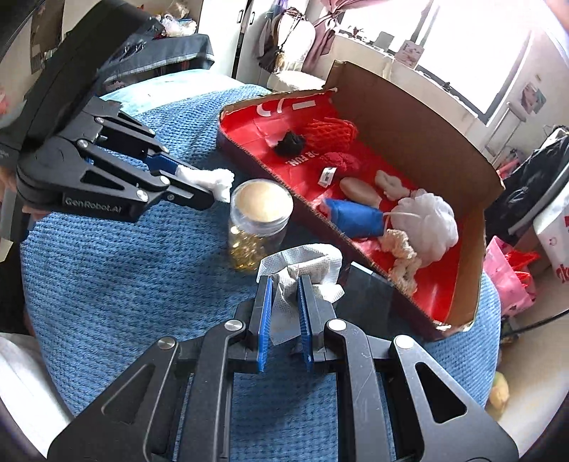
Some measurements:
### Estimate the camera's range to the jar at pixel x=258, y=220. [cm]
About 13 cm.

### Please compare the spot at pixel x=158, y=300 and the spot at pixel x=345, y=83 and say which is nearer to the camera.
The spot at pixel x=158, y=300.

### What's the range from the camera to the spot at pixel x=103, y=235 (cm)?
About 16 cm.

